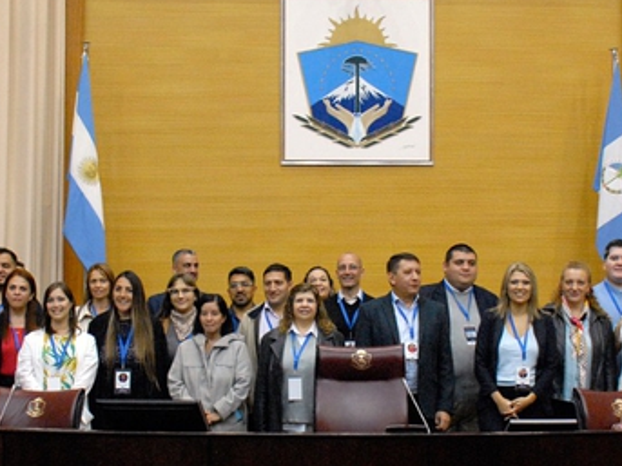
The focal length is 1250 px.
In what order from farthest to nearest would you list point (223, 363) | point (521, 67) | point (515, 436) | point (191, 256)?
point (521, 67) → point (191, 256) → point (223, 363) → point (515, 436)

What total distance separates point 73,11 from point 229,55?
0.99 m

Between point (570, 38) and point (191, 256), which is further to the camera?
point (570, 38)

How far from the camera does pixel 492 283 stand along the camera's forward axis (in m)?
7.82

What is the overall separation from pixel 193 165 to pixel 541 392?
3157 mm

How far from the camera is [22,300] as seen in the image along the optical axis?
236 inches

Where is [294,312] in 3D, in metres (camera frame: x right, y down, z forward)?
(-0.07, 0.36, 5.65)

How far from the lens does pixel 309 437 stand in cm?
440

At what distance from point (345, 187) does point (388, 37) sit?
0.98 m

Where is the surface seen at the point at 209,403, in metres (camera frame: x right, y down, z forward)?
(-0.44, 0.75, 5.51)

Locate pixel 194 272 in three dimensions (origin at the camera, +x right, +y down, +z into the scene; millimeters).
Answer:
(-630, 217, 6826)

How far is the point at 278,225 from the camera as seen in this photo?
781 centimetres

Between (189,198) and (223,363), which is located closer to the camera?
(223,363)

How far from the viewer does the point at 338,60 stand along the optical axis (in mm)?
7825

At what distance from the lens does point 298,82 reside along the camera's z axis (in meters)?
7.84

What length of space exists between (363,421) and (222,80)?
10.6 feet

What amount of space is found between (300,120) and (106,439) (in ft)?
12.2

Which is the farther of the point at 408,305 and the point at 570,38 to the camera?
the point at 570,38

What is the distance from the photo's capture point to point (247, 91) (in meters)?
7.84

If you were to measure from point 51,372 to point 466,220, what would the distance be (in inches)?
125

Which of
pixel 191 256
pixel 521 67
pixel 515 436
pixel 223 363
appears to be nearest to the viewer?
pixel 515 436

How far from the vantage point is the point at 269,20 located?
7.86 metres

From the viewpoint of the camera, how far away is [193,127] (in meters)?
7.83
